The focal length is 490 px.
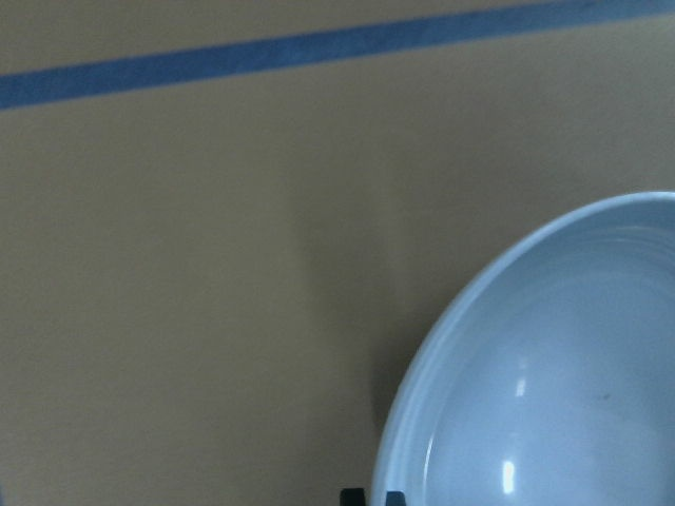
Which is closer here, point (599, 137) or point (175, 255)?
point (175, 255)

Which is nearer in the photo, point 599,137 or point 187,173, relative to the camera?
point 187,173

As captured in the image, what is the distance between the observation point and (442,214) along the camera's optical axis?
0.189 m

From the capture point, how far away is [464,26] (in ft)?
0.622

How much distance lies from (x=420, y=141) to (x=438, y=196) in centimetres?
2.2

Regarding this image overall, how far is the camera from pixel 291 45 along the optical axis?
0.179 m

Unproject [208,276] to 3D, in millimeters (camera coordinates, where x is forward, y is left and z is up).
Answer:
(175, 46, -7)

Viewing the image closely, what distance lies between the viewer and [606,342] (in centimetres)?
19.0

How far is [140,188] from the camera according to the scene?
0.171 metres

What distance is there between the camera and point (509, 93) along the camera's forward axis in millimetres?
193

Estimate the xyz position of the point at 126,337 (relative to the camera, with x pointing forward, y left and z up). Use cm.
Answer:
(17.1, 7.4, -2.9)

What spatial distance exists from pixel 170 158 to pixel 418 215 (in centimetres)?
9.3

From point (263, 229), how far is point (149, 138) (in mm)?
50

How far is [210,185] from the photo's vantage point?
0.174m

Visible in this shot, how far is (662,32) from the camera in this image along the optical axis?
206mm

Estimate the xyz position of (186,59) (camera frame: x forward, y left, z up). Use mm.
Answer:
(173, 54, 69)

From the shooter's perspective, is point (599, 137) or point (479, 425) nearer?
point (479, 425)

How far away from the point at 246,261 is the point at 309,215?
2.8 cm

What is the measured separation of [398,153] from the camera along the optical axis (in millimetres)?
184

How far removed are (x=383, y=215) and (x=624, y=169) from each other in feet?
0.351
